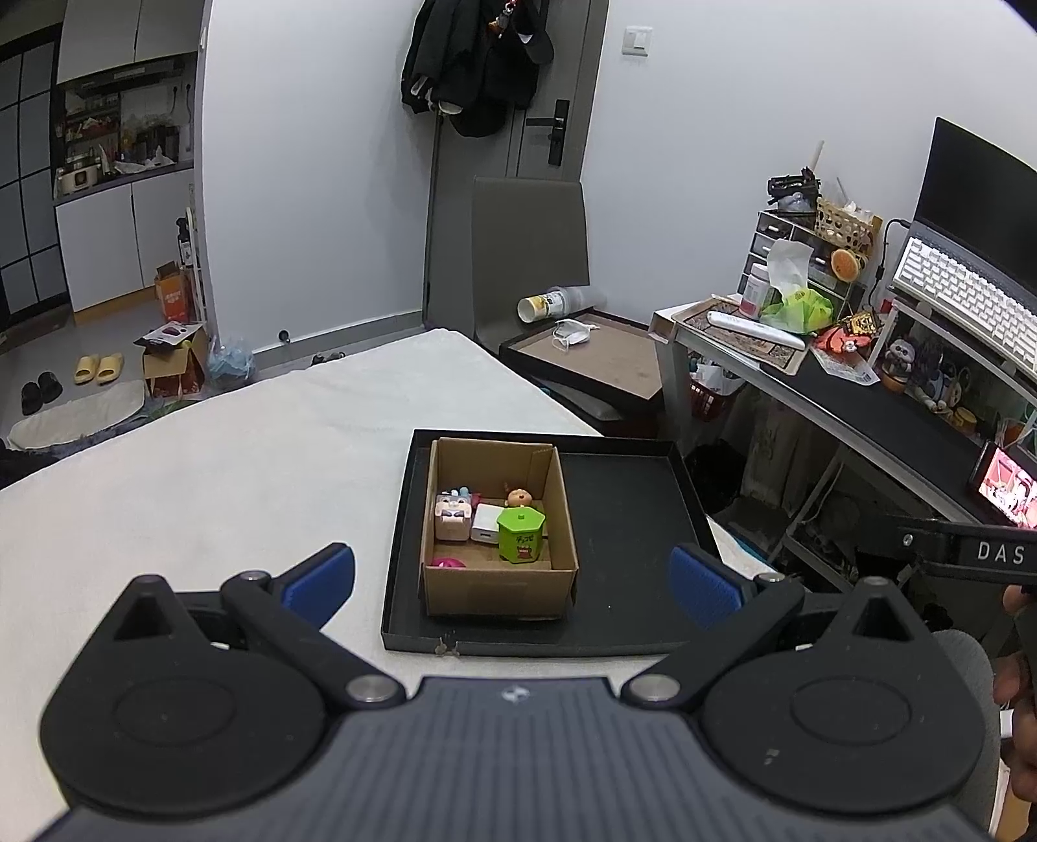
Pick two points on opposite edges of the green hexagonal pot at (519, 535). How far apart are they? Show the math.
Actual span ≈ 5.3 cm
Edges: (498, 535), (542, 535)
Apparent span = 542 - 498 = 44 px
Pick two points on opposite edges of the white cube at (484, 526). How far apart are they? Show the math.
Actual span ≈ 5.2 cm
Edges: (482, 542), (489, 503)
Apparent span = √((489 - 482)² + (542 - 503)²) = 40 px
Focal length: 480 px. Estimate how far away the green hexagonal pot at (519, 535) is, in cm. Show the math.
Distance = focal length × actual span / apparent span = 480 × 5.3 / 44 = 57.8 cm
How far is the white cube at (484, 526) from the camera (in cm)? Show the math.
Distance = focal length × actual span / apparent span = 480 × 5.2 / 40 = 62.4 cm
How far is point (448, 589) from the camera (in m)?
0.466
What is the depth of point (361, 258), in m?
1.813
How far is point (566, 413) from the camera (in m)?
0.870
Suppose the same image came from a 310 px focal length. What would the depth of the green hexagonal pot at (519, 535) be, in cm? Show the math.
Distance = focal length × actual span / apparent span = 310 × 5.3 / 44 = 37.3 cm
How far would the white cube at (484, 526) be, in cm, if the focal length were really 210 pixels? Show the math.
Distance = focal length × actual span / apparent span = 210 × 5.2 / 40 = 27.3 cm
